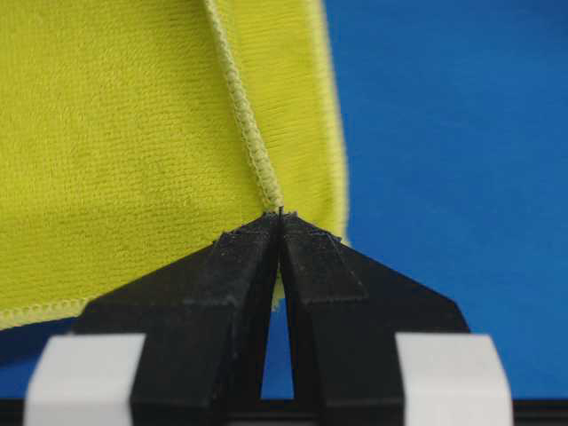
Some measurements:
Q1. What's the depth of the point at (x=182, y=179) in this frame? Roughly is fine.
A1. It's about 183mm away.

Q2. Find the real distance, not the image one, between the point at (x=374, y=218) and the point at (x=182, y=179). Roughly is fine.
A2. My estimate is 69mm.

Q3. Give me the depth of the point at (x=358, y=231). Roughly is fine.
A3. That's 199mm.

